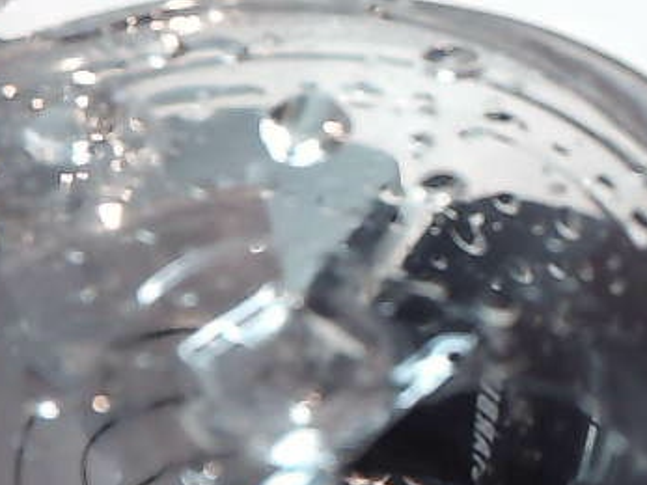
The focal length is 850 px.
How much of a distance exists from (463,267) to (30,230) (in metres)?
0.11

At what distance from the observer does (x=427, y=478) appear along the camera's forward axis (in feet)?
0.56

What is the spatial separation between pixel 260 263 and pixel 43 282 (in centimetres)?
5.3

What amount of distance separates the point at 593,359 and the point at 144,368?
0.10 metres

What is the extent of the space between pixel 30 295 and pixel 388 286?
0.287ft

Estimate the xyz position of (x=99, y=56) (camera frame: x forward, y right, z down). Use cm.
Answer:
(27.9, -7.2, -5.9)

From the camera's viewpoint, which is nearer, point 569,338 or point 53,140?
point 569,338

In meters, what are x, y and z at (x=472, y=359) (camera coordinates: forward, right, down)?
(0.191, 0.034, 0.027)

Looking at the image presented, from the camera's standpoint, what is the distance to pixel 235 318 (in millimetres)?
206

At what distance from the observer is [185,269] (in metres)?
0.22

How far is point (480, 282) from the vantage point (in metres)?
0.21

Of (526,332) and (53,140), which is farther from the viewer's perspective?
(53,140)

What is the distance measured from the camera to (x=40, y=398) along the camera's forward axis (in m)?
0.19

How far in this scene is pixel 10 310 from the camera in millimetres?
208

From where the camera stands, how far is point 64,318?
0.21 metres

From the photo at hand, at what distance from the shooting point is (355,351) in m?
0.20

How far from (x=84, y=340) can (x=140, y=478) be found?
0.04 meters

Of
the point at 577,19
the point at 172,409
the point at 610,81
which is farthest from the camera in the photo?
the point at 577,19

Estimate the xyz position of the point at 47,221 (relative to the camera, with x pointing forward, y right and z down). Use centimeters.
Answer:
(22.7, -7.2, -0.6)

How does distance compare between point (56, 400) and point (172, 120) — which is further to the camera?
point (172, 120)

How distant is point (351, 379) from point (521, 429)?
39 millimetres

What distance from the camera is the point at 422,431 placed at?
179 mm

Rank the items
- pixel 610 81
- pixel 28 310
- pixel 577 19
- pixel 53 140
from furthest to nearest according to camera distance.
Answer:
pixel 577 19
pixel 610 81
pixel 53 140
pixel 28 310
